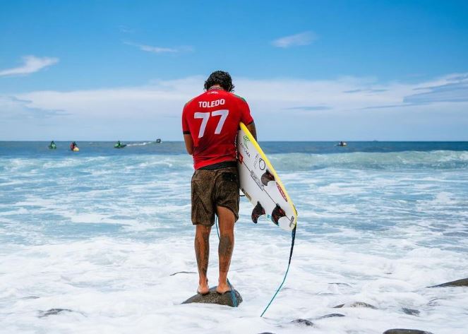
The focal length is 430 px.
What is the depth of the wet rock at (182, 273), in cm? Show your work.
Endpoints: (170, 274), (196, 272)
True size ≈ 33.4 cm
Size in pixels = √((196 - 170)² + (274 - 272)²) = 26 px
Distance = focal length · true size / size in pixels = 430 · 33.4 / 26 = 552.4 cm
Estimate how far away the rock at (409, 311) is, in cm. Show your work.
Endpoints: (402, 309), (419, 312)
True size ≈ 16.4 cm
Size in pixels = √((419 - 402)² + (312 - 309)²) = 17 px
Distance = focal length · true size / size in pixels = 430 · 16.4 / 17 = 414.8 cm
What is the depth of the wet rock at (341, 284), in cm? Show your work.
Endpoints: (328, 283), (351, 285)
True size ≈ 26.9 cm
Size in pixels = √((351 - 328)² + (285 - 283)²) = 23 px
Distance = focal length · true size / size in pixels = 430 · 26.9 / 23 = 502.9 cm
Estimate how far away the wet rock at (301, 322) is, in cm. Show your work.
Endpoints: (293, 320), (313, 324)
True size ≈ 17.2 cm
Size in pixels = √((313 - 293)² + (324 - 320)²) = 20 px
Distance = focal length · true size / size in pixels = 430 · 17.2 / 20 = 369.8 cm
